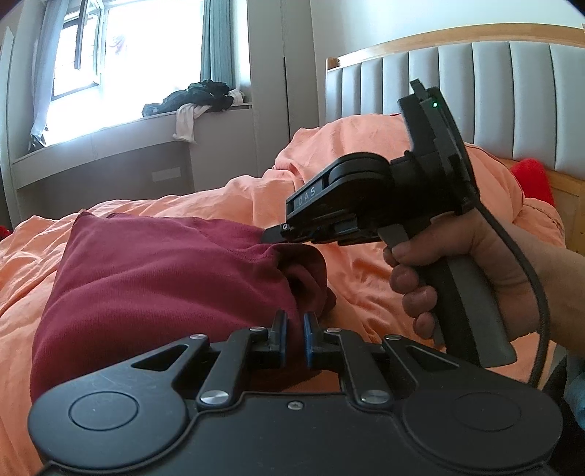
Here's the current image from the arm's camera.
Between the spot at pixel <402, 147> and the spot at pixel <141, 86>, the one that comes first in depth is the spot at pixel <402, 147>.
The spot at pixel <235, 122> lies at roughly 1.70m from the camera.
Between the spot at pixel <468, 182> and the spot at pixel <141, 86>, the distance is 2.72m.
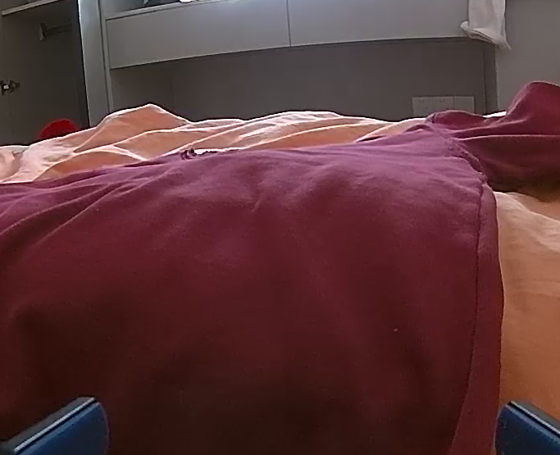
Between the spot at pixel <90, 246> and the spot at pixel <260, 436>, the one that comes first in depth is the spot at pixel <260, 436>.
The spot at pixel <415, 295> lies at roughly 0.24m from the camera.
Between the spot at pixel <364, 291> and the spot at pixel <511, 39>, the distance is 1.75m.
